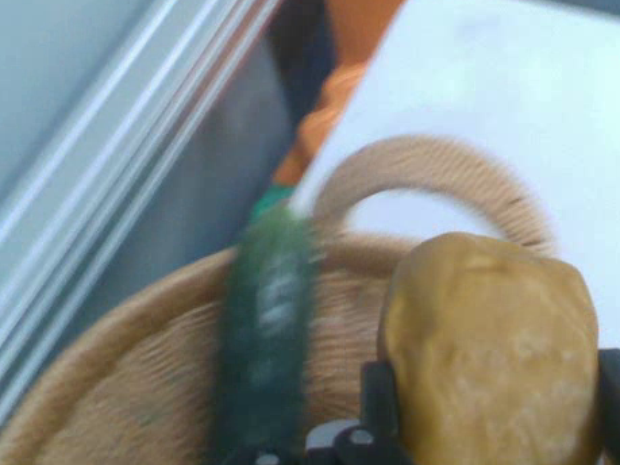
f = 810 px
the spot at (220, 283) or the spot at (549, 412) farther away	The spot at (220, 283).
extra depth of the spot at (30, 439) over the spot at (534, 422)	7.0 in.
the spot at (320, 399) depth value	14.6 in.
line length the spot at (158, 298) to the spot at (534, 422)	8.9 in.
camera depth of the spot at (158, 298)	14.0 in.
